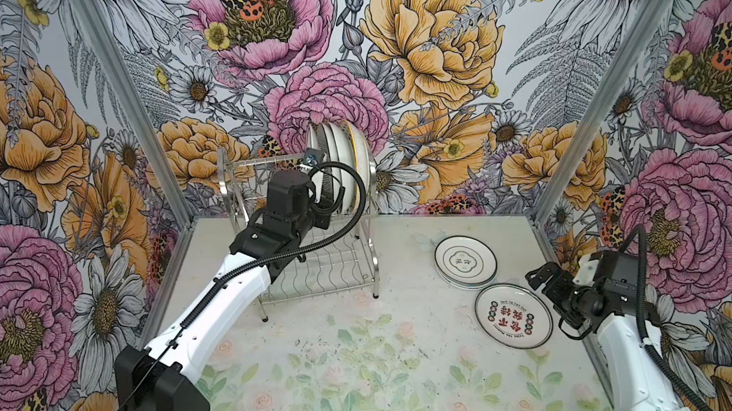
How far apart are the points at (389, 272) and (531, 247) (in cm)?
47.1
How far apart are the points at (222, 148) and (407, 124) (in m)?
0.53
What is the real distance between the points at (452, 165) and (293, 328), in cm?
67.0
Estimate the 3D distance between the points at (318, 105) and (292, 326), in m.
0.59
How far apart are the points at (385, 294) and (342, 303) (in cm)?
12.5
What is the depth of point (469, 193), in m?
1.21
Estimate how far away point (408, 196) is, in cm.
122.2
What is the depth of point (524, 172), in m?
1.15
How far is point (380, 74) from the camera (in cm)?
92.5
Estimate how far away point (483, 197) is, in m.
1.23
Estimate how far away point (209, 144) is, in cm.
106.6
